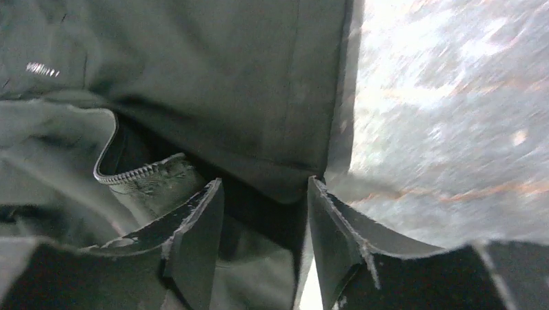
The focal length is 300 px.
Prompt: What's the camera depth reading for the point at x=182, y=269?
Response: The camera is 7.7 cm from the point at x=182, y=269.

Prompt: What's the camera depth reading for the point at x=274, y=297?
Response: The camera is 18.0 cm from the point at x=274, y=297.

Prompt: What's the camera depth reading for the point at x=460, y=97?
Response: The camera is 12.9 cm from the point at x=460, y=97.

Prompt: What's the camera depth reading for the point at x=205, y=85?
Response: The camera is 20.0 cm from the point at x=205, y=85.

